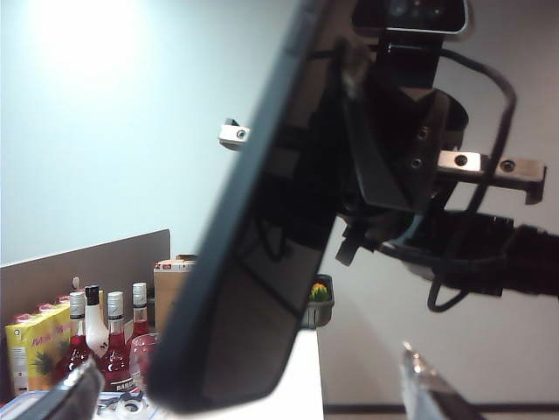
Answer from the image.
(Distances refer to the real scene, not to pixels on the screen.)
* **Distance (the point at <31, 349>, the point at <167, 36>):** 1.48 metres
* **the point at <199, 56> z distance from camera:** 1.83 metres
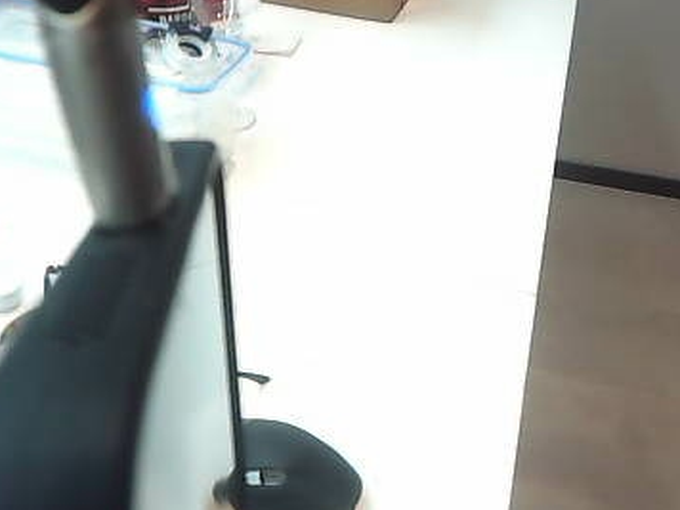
* **Distance (the point at <614, 117>, the point at <585, 423>):** 1.00 metres
* **the point at <411, 270> z distance from camera:** 0.75 metres
